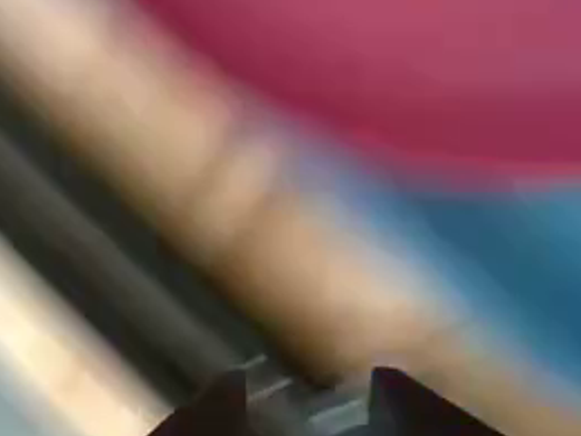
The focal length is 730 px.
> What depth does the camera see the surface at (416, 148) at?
roughly 19.6 centimeters
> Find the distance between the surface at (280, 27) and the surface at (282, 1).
roughly 0.7 centimeters
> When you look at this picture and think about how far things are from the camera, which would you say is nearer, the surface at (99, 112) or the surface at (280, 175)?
the surface at (280, 175)
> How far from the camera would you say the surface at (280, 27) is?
roughly 20.8 centimeters
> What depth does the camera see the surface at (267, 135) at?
roughly 22.8 centimeters
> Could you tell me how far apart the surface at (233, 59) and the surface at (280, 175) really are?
roughly 3.8 centimeters
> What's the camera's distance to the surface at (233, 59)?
roughly 22.4 centimeters
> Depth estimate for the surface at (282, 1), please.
roughly 20.4 centimeters
